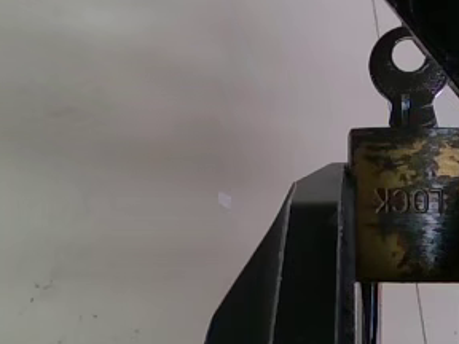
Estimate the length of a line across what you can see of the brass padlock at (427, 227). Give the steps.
Physical size ≈ 2.3 cm
Edge pixels: (427, 128), (427, 282)
Size in the image = 282 − 128 = 154 px
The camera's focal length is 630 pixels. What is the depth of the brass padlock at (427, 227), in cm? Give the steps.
Distance from the camera = focal length × physical size ÷ size in the image = 630 × 2.3 ÷ 154 = 9.4 cm
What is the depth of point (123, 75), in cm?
22.4
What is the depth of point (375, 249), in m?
0.093
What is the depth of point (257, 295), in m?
0.068
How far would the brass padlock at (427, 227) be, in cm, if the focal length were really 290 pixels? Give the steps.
Distance from the camera = focal length × physical size ÷ size in the image = 290 × 2.3 ÷ 154 = 4.3 cm
